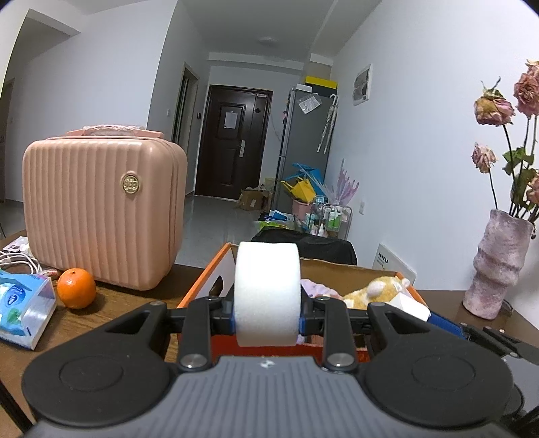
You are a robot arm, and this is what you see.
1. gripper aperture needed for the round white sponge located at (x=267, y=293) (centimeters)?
About 3.0cm.
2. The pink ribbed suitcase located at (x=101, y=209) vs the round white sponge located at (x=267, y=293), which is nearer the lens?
The round white sponge sits closer.
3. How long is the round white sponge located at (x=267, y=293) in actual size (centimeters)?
I make the round white sponge located at (x=267, y=293) about 5.1cm.
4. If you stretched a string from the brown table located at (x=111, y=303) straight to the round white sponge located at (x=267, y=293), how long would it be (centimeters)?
~32.4cm
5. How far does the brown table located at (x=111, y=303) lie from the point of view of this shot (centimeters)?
It's roughly 31.3cm from the lens.
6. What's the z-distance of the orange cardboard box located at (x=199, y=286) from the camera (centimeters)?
Estimated at 29.4cm.
